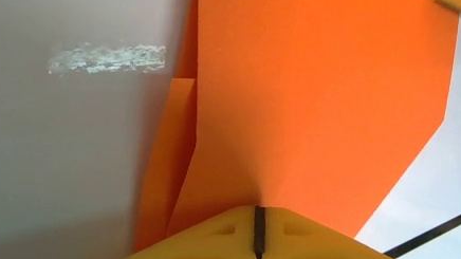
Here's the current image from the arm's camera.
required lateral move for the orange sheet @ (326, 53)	right
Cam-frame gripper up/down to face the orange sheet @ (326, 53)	up
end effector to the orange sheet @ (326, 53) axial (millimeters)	23
